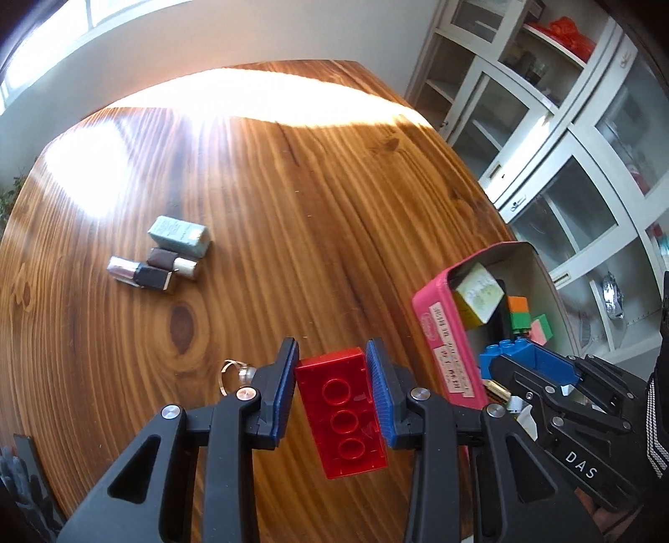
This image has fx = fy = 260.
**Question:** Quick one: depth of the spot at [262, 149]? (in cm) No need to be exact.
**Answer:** 31

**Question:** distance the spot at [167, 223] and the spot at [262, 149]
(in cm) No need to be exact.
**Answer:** 17

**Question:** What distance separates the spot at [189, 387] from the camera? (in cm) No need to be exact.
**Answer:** 19

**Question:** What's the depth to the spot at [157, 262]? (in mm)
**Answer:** 208

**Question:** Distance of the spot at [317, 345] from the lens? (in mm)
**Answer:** 220

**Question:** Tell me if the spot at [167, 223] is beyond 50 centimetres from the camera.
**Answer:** no

